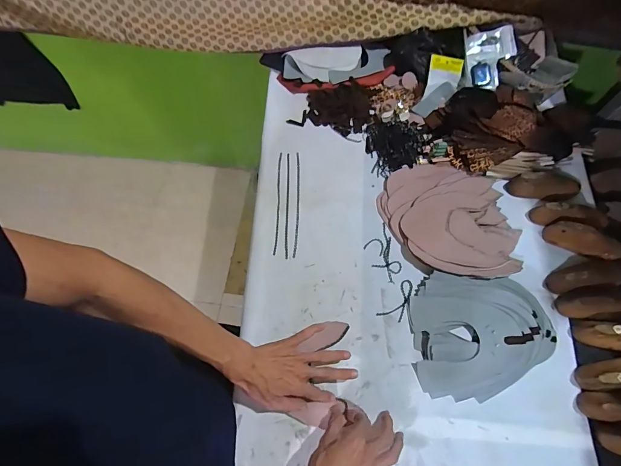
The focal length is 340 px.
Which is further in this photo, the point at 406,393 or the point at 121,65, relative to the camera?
the point at 121,65

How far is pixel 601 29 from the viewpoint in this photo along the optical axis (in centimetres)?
85.7

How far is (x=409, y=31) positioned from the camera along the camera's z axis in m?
0.790

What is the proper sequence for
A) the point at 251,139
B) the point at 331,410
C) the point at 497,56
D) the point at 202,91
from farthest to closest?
the point at 251,139
the point at 202,91
the point at 497,56
the point at 331,410

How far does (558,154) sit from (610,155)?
7.93 inches

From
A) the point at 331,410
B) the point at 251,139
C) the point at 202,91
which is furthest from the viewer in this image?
the point at 251,139

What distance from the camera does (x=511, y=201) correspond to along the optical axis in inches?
27.54

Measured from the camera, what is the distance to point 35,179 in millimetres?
1657

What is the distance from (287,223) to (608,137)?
0.751 metres

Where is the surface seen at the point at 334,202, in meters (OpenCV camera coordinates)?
(0.050, -0.063, 0.710)

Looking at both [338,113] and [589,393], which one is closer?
[589,393]

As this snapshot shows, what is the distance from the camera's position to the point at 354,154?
2.474 feet

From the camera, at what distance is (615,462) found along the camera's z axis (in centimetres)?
52.6

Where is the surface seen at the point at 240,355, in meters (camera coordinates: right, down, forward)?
(-0.100, 0.174, 0.484)

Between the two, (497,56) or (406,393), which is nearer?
(406,393)

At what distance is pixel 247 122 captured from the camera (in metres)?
1.574

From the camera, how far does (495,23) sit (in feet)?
2.563

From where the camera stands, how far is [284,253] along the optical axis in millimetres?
663

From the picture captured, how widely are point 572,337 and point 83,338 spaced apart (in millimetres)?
726

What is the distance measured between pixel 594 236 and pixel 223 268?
1.348 meters

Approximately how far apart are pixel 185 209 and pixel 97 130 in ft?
1.687

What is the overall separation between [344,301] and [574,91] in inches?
40.84

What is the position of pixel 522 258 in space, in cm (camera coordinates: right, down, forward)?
(40.5, 4.9, 65.2)
